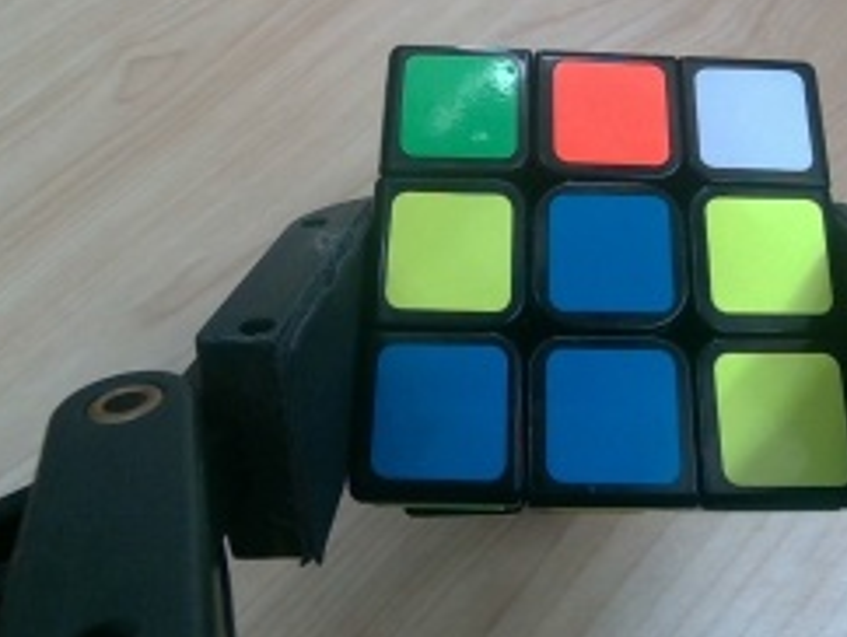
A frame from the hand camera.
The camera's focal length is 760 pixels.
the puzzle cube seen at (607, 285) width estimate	5.1 cm
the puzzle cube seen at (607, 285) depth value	8.3 cm
